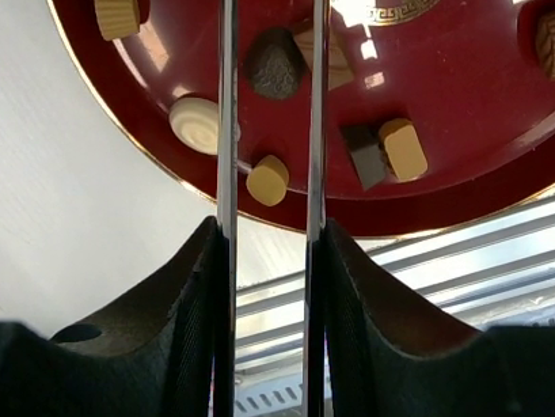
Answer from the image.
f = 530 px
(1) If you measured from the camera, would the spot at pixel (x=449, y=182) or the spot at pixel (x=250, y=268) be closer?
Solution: spot at pixel (x=449, y=182)
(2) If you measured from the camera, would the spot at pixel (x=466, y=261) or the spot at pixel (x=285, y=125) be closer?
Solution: spot at pixel (x=285, y=125)
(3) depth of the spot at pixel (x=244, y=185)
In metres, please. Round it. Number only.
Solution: 0.30
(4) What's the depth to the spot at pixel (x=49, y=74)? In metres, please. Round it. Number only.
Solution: 0.27
